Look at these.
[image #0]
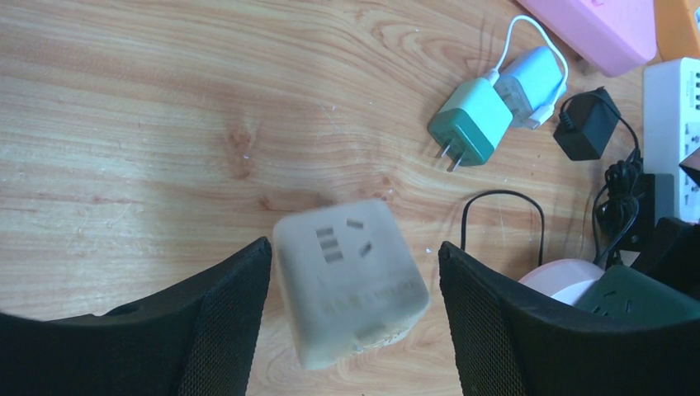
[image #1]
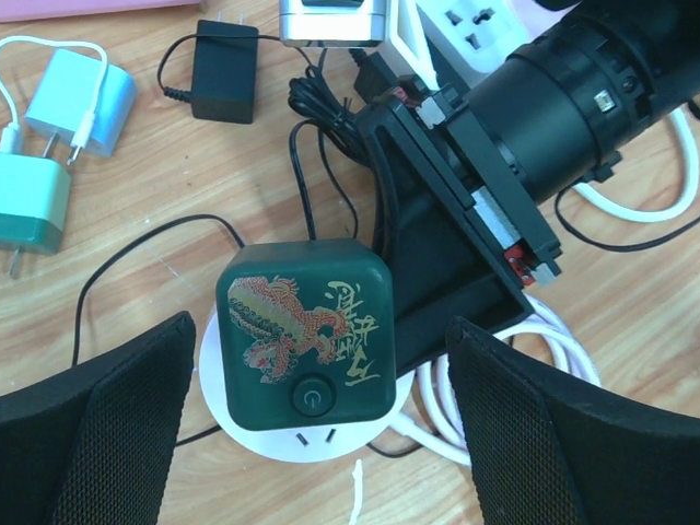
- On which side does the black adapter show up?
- left
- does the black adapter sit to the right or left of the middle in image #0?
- right
